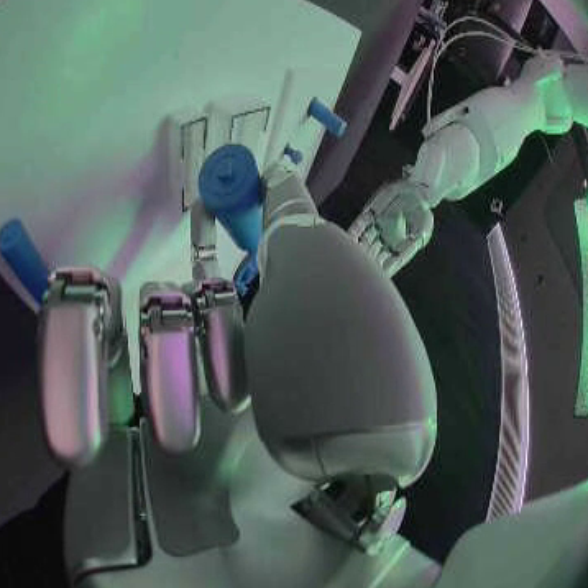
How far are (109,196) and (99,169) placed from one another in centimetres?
1.6

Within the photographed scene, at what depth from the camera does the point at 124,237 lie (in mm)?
113

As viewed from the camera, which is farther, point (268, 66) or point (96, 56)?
point (268, 66)

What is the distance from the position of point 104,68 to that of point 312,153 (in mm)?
306

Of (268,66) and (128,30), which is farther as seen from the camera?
(268,66)

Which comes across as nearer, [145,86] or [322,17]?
[145,86]

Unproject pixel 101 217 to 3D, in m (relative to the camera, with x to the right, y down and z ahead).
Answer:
(-0.107, -0.032, 0.090)

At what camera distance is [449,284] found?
135.0cm

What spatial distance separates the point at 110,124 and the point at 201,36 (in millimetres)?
60

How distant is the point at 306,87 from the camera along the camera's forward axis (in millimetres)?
187

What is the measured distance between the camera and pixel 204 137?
0.11 m

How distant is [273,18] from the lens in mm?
103

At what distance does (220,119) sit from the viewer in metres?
0.11

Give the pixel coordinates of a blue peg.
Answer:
[20,260]

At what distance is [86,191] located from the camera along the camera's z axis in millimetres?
73

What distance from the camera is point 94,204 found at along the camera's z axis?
0.268 feet

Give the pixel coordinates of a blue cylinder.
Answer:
(232, 184)

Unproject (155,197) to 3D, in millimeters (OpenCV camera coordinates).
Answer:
(-89, -49, 119)

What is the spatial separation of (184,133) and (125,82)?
0.04 m
